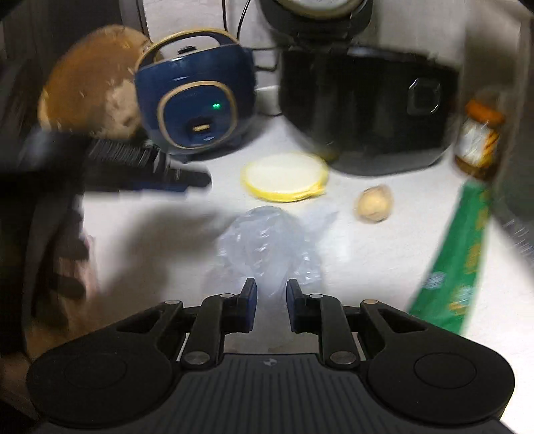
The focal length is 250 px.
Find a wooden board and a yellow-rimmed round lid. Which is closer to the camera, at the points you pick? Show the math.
Wooden board: at (90, 83), depth ~ 39.1 cm
Yellow-rimmed round lid: at (285, 180), depth ~ 30.9 cm
Compare the depths: 30.9 < 39.1
Answer: yellow-rimmed round lid
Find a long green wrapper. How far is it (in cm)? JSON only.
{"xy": [457, 264], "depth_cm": 17.7}
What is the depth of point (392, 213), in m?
0.265
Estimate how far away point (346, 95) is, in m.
0.245
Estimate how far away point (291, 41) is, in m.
0.407
